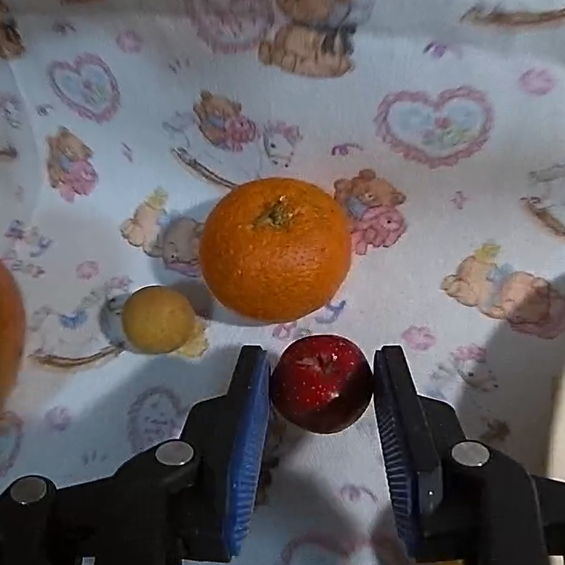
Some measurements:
| width across the large yellow-orange fruit located at (274,240) | 4.8 cm |
| nearest pick (the bear-print cloth located at (482,60), the small yellow fruit located at (158,320)) | the bear-print cloth |
